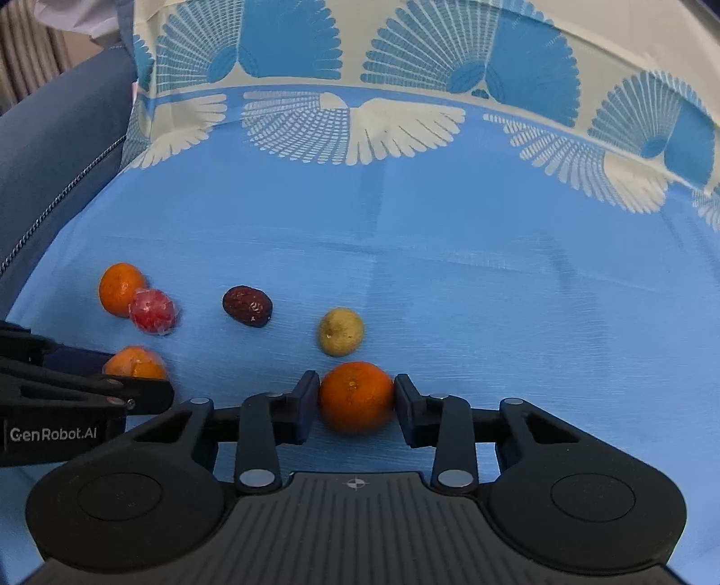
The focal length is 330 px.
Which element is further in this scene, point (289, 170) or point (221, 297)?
point (289, 170)

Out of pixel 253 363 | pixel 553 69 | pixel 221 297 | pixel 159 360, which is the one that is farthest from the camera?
pixel 553 69

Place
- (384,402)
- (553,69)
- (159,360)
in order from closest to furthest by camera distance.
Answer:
(384,402)
(159,360)
(553,69)

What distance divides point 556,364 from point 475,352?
53 millimetres

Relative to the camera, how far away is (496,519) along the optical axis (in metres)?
0.044

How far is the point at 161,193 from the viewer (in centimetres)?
29.1

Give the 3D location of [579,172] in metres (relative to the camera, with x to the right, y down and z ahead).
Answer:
(0.240, -0.140, 0.286)

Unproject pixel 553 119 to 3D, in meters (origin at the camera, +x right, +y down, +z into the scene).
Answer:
(0.247, -0.230, 0.326)

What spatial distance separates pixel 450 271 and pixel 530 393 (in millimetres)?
95

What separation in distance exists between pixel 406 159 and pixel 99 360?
0.290 m

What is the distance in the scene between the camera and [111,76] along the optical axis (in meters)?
0.277

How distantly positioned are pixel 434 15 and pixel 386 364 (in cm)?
37.3

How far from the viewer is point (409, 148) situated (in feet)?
0.989

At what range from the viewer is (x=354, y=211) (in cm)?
25.4

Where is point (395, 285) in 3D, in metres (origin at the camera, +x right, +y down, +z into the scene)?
(0.024, -0.010, 0.212)

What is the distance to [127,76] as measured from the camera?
0.299 m

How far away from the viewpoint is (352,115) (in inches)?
13.23

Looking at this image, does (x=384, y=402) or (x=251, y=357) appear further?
(x=251, y=357)

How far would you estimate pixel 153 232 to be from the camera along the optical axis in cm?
25.5

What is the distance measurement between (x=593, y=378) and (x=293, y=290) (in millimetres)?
198

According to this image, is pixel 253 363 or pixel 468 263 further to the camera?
pixel 468 263

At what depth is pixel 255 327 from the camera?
19.9 cm

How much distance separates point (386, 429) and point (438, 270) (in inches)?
4.28
